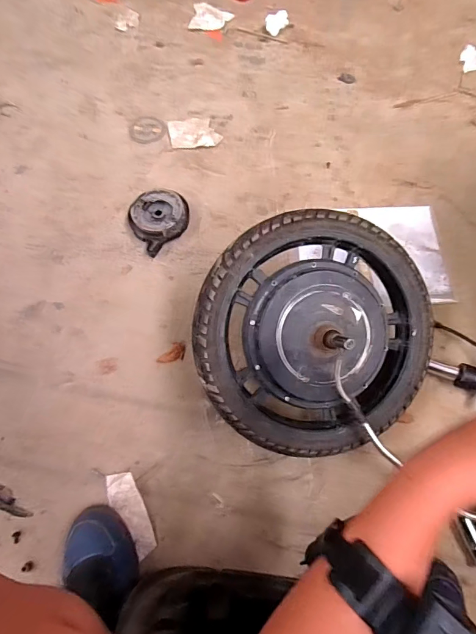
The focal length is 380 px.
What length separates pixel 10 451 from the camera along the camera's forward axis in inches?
25.22

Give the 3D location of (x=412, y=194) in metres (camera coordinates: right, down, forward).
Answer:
(0.394, -0.278, 0.849)

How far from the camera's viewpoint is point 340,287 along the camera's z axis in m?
0.569

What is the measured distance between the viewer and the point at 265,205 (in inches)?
33.21

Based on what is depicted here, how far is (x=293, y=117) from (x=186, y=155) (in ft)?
0.944

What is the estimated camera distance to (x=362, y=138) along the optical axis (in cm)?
91.3

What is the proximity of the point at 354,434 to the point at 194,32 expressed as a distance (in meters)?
1.168

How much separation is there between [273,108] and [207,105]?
0.171 meters

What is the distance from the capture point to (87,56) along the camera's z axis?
1.062m

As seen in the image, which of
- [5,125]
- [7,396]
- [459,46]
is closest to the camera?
[7,396]

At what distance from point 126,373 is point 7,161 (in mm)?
621

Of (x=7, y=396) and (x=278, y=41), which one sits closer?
(x=7, y=396)

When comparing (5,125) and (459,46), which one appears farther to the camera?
(459,46)

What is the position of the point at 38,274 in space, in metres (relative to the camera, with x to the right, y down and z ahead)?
(-0.406, -0.086, 0.764)

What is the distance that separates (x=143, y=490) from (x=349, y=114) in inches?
38.01

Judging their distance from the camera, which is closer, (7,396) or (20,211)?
(7,396)

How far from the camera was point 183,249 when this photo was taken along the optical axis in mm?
798

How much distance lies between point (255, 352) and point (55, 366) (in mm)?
397

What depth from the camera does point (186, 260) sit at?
31.07 inches

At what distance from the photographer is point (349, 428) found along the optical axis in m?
0.595

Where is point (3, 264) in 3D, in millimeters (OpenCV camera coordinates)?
(-484, -108, 774)

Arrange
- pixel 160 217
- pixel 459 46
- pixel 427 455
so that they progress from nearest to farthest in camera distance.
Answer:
pixel 427 455 < pixel 160 217 < pixel 459 46

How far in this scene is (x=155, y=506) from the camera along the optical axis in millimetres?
614
